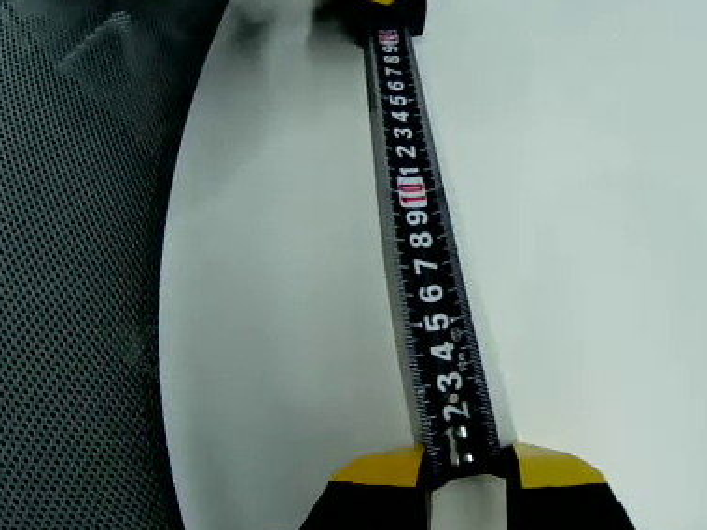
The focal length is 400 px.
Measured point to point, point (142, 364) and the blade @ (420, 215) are 14.8 cm apart.
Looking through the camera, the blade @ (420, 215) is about 14.1 cm away.
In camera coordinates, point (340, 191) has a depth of 16.8 cm.
